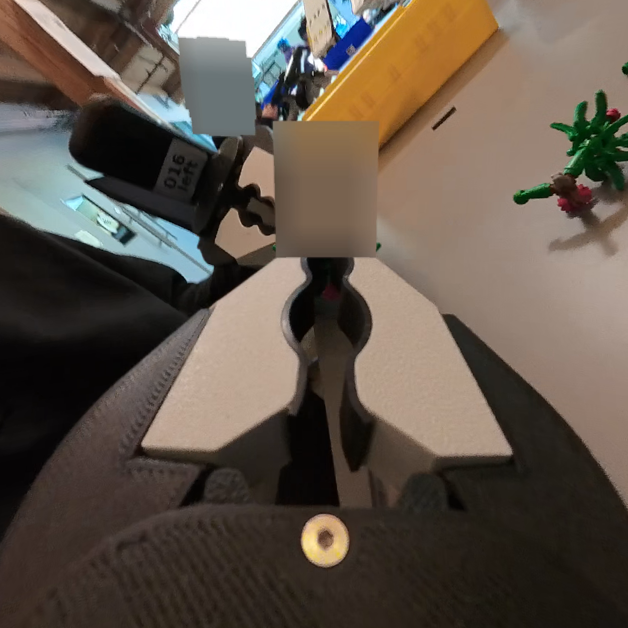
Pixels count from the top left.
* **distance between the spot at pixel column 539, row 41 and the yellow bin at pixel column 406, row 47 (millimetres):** 175
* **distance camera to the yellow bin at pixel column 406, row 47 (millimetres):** 457
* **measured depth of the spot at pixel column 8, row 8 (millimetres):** 1522
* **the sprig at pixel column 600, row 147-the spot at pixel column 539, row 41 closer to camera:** sprig at pixel column 600, row 147
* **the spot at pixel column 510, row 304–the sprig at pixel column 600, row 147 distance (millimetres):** 82
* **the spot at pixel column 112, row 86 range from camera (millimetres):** 1683
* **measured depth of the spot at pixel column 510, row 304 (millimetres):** 185
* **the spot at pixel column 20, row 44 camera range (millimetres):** 1589
